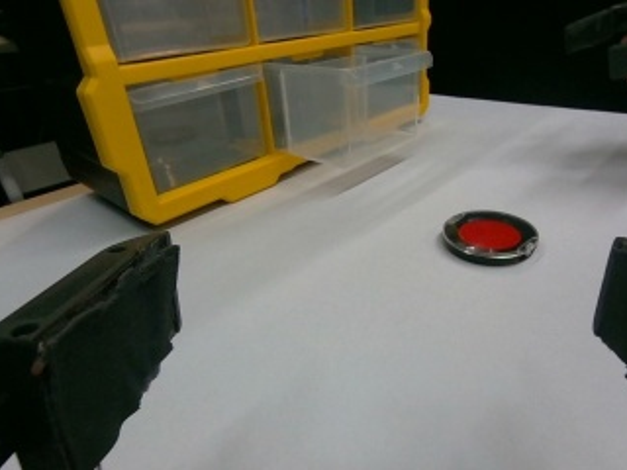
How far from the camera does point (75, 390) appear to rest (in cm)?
6.4

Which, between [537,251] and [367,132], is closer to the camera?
[537,251]

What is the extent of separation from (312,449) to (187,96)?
26.2 cm

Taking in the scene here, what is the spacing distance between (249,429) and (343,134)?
0.241 m

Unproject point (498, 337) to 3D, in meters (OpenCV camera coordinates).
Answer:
(0.092, 0.051, 0.204)

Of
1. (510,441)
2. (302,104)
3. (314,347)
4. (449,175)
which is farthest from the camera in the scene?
(449,175)

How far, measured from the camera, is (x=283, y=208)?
1.175 feet

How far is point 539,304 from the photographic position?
22.2 cm

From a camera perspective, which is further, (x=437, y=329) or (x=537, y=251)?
(x=537, y=251)

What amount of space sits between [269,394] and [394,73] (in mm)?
277

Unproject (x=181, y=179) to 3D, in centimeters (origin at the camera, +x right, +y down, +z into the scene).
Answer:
(-10.6, -4.5, 35.3)

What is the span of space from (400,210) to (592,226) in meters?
0.138

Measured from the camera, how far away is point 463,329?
0.211 metres

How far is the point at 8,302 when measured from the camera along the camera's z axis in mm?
277

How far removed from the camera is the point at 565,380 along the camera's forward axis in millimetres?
177

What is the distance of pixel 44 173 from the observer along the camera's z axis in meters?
1.583

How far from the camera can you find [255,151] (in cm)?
39.6
